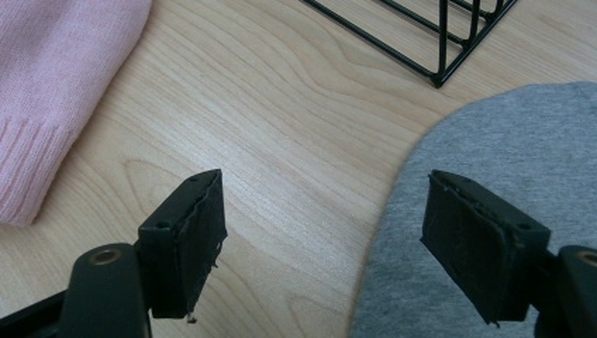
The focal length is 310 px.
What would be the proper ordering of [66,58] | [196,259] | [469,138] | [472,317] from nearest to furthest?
1. [196,259]
2. [472,317]
3. [469,138]
4. [66,58]

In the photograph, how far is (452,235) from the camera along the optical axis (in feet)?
0.272

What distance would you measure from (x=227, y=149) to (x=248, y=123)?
0.018m

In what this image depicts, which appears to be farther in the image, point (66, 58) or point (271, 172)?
point (66, 58)

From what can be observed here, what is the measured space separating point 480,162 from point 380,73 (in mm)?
68

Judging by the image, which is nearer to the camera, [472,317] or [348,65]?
[472,317]

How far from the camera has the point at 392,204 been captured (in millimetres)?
130

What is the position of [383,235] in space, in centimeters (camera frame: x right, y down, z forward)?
(3.6, 2.7, 12.6)

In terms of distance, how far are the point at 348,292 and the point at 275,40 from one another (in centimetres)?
14.0

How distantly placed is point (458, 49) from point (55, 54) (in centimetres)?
22.8

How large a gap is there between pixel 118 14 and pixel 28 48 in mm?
52

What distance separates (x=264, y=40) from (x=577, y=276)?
16.9 cm

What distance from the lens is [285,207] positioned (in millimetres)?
135

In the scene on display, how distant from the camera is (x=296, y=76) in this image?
0.544 ft

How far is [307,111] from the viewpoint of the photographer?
0.156m

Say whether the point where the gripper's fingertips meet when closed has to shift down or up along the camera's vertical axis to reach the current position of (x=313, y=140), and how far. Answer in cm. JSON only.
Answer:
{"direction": "up", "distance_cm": 2.3}

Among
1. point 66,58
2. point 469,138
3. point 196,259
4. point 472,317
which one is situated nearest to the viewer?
point 196,259

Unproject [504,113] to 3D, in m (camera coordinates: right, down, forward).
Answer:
(0.104, -0.028, 0.152)

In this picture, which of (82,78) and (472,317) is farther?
(82,78)

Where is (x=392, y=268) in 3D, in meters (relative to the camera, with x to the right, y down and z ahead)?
(0.038, 0.039, 0.122)

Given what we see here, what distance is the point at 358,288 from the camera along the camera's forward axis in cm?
12.2

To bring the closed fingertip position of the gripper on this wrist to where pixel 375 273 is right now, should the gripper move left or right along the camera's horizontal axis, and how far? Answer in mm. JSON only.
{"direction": "right", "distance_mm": 22}

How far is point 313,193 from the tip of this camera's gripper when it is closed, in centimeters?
2.6

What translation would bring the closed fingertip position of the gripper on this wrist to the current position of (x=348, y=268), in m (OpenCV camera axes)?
(0.012, 0.032, 0.013)

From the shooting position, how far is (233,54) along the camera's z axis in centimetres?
17.2

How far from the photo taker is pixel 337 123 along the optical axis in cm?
15.4

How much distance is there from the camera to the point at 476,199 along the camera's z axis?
0.249ft
